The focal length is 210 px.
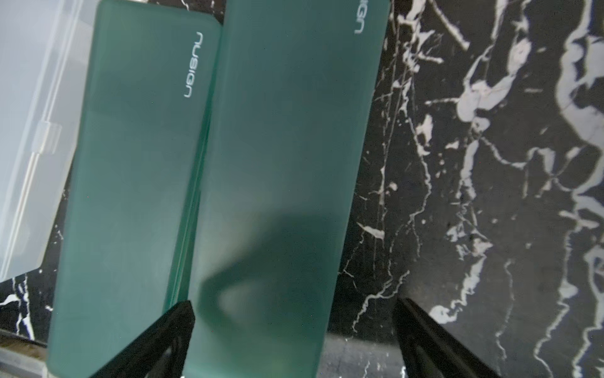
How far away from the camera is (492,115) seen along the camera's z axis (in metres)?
0.104

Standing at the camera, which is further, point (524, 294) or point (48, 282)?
point (48, 282)

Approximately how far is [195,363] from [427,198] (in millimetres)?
144

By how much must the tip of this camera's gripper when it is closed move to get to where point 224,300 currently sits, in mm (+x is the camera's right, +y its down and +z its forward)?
(-35, -1, 10)

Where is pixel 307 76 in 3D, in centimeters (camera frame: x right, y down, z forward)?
(0.6, -4.8, 9.5)

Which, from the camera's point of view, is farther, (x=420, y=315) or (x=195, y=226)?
(x=195, y=226)

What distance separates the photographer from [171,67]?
4.21 inches

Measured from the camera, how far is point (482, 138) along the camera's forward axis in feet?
0.347

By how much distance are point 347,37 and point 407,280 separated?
0.384 ft

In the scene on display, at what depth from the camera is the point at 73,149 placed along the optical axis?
14.6 cm

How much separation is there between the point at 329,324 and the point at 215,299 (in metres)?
0.066

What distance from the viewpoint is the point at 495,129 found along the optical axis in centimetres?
10.5

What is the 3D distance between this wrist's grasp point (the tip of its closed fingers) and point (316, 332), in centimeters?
1.6

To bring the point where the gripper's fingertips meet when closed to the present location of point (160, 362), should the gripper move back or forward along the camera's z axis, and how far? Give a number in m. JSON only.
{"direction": "back", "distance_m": 0.019}

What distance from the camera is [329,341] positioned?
0.405ft

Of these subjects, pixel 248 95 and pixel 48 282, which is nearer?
pixel 248 95

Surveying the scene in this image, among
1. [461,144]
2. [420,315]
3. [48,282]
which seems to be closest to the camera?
[420,315]

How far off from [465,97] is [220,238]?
13.9 centimetres

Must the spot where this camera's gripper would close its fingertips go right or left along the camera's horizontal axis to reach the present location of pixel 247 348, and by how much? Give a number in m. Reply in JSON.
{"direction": "left", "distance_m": 0.023}

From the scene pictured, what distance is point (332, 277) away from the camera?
0.098 m

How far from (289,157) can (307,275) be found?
0.169 ft

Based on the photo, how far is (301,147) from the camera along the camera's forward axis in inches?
3.79

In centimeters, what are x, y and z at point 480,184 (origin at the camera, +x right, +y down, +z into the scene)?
(9.5, -0.3, 10.7)

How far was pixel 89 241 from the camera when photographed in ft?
0.399

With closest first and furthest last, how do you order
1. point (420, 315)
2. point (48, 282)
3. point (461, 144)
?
point (420, 315)
point (461, 144)
point (48, 282)

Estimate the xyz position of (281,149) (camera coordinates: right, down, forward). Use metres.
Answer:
(-0.006, -0.018, 0.098)

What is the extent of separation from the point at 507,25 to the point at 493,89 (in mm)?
28
